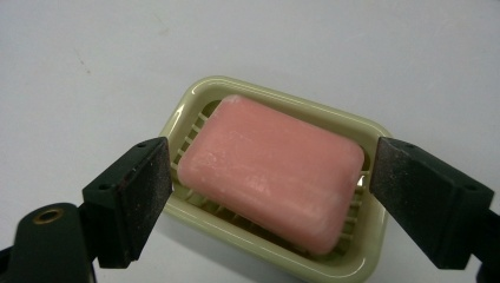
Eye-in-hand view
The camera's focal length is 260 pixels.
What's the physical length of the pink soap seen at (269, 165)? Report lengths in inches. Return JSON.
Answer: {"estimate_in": 3.0}
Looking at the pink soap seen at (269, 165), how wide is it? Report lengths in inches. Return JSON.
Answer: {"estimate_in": 2.0}
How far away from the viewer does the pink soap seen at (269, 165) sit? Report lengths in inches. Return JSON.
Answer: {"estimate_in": 4.5}
